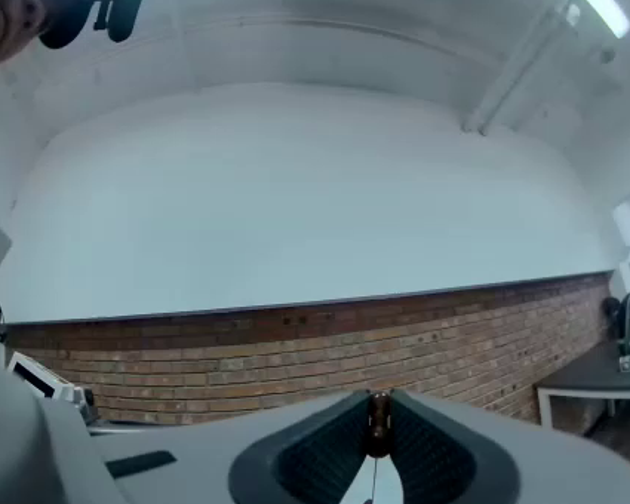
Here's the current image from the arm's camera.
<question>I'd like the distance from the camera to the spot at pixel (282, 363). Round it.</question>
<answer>94 cm</answer>
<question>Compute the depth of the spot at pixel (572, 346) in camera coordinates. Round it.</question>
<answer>85 cm</answer>
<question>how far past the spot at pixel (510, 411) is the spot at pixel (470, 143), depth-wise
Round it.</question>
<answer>69 cm</answer>
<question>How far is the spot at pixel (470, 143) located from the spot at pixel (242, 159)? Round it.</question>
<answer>164 cm</answer>
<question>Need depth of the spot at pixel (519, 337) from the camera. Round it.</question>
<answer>93 cm</answer>
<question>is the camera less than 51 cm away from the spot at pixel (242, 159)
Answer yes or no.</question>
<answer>No</answer>
